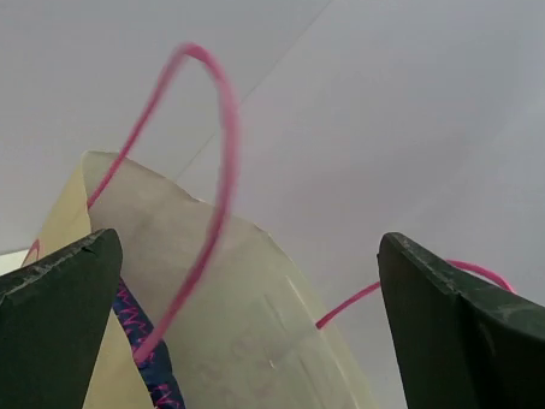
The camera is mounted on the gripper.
Operator: What distance is the spot at (98, 237) from the camera at?
Robot: 13.5 cm
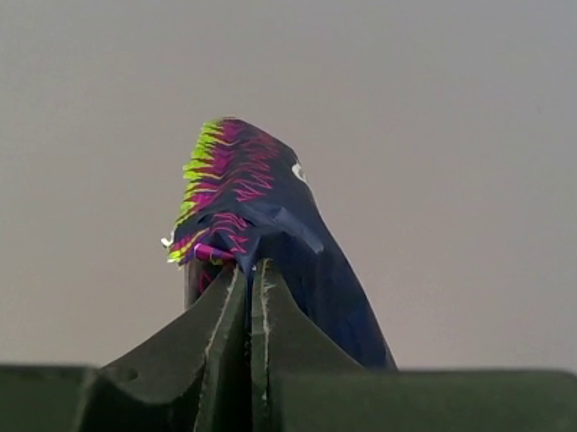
Operator: What distance is the spot at (65, 30) from the camera at?
Robot: 37.7 cm
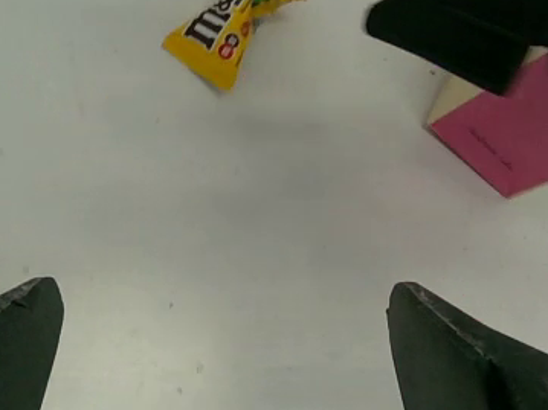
Operator: What distance is the spot at (516, 102) from the camera at?
Robot: 49.7 cm
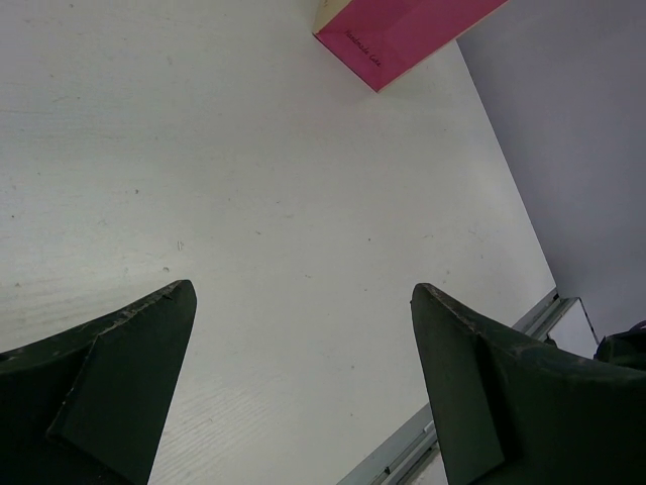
Operator: What distance is the spot at (356, 56) from the camera at?
Robot: 45.8 cm
